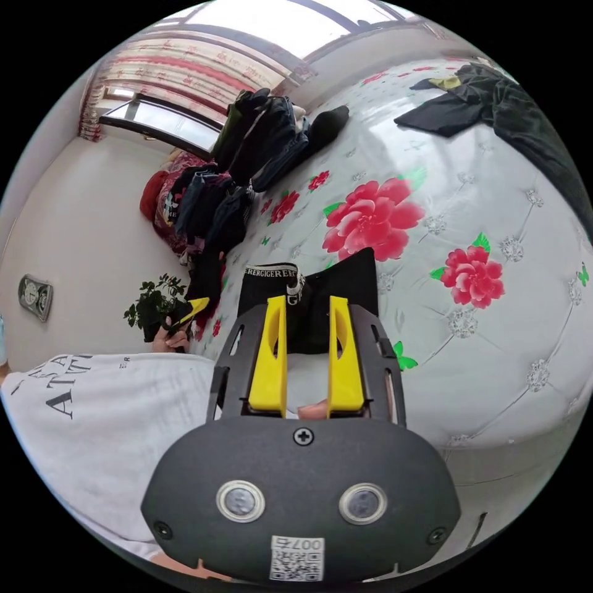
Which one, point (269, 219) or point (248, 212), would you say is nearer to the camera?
point (269, 219)

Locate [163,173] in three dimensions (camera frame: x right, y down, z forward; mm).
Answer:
(-1263, -1213, 1084)

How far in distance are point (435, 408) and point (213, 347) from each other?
2.604ft

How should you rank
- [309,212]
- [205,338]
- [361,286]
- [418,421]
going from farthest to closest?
[205,338]
[309,212]
[361,286]
[418,421]

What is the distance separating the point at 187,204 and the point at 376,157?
36.74 inches

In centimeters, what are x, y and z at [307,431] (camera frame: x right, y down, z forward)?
(0.4, 4.1, 4.6)

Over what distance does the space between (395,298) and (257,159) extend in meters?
0.782

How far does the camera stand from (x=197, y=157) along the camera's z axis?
3.879 feet

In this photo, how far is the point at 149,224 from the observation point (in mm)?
1293

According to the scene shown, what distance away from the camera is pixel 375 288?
0.246 meters

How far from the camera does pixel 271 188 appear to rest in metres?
0.824

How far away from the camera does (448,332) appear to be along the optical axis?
165 mm

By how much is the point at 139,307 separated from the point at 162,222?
91.4 cm

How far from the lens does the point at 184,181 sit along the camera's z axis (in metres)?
0.683

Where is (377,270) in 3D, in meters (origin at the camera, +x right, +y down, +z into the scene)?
(0.137, -0.052, 0.269)

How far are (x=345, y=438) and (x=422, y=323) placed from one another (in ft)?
0.706

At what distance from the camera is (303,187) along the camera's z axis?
558 millimetres

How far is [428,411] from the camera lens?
15.1 centimetres

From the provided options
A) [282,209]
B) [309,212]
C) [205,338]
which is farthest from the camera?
[205,338]

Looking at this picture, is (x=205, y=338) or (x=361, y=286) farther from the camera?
(x=205, y=338)

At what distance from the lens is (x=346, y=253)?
329 mm

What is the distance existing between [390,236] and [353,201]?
0.509 ft
